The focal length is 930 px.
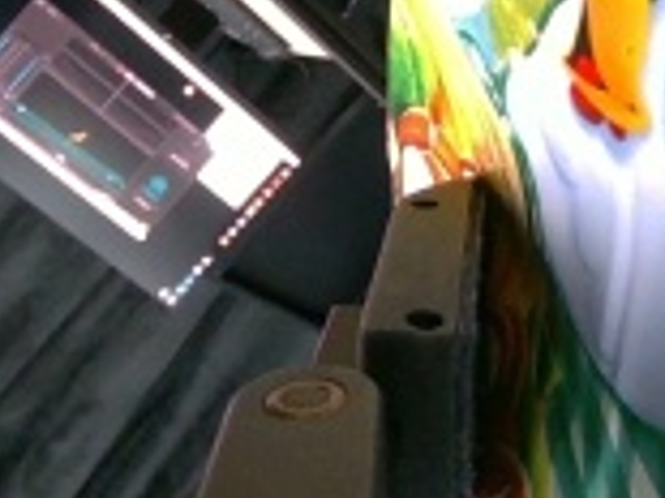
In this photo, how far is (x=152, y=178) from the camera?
1.756 m

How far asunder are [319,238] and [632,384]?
1.864 meters

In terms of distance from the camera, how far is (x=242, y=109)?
174.1 centimetres

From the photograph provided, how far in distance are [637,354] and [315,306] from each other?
2.030 metres

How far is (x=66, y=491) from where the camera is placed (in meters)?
2.419

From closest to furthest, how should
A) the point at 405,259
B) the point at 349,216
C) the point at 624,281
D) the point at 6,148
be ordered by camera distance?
the point at 624,281 < the point at 405,259 < the point at 6,148 < the point at 349,216

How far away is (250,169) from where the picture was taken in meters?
1.758

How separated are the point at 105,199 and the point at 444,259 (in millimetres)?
1709

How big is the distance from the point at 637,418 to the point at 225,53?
1763mm

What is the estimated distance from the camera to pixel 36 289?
7.527ft

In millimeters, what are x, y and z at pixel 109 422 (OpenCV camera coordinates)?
(-515, 418, 2382)

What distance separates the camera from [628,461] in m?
0.077

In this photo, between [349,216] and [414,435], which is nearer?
[414,435]

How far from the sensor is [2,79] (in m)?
1.716

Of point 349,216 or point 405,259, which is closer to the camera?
point 405,259

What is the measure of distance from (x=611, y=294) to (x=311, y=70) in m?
1.866

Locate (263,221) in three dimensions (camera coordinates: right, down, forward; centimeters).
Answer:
(-11.6, -5.1, 179.8)

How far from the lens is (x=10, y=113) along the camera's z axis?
1.729 metres

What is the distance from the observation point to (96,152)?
1.744 metres

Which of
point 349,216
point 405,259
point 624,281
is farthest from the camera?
point 349,216

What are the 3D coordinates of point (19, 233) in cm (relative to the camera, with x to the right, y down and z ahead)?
(-67.5, -3.2, 226.0)
